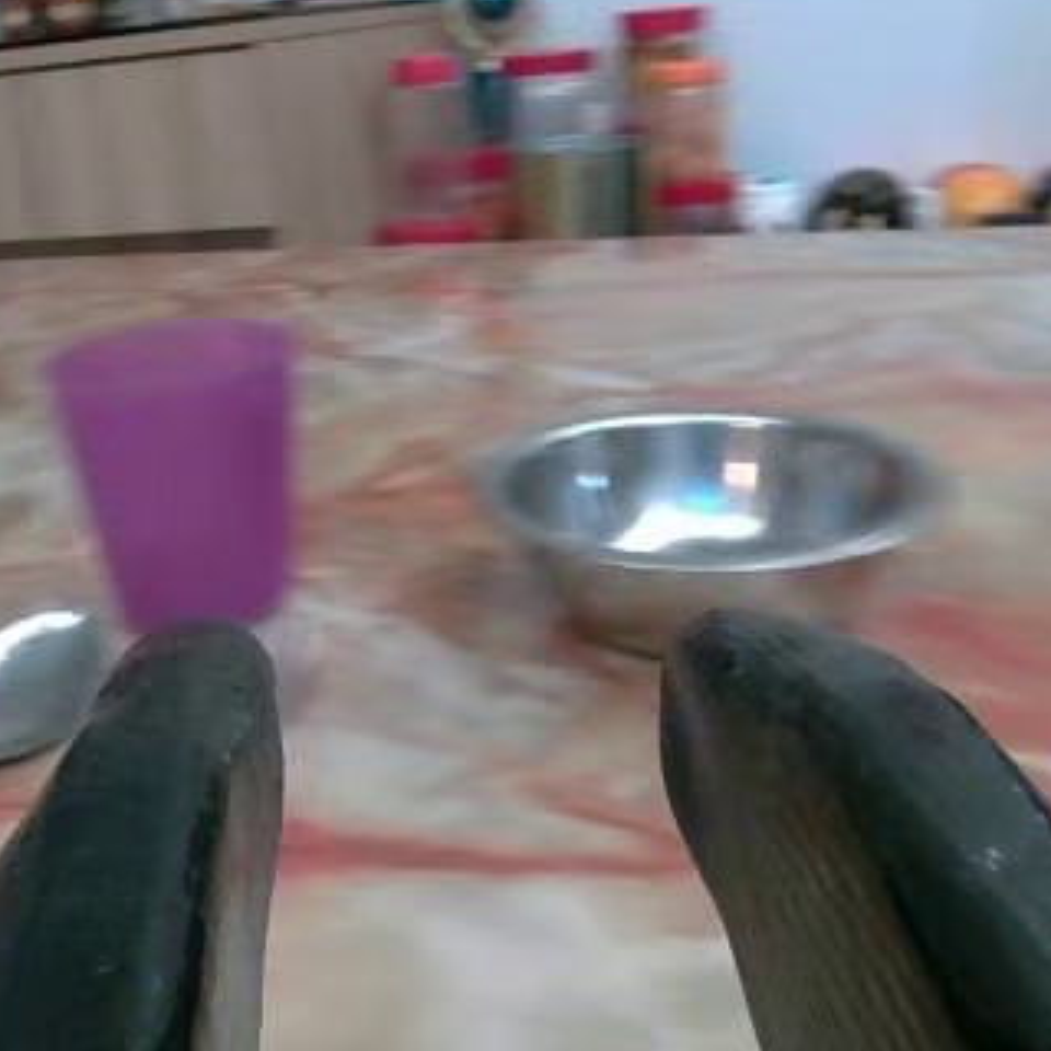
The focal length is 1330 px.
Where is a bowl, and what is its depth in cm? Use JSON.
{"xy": [668, 517], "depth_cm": 41.2}
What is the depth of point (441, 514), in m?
0.481
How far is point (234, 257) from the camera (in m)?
1.016
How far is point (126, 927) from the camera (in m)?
0.063
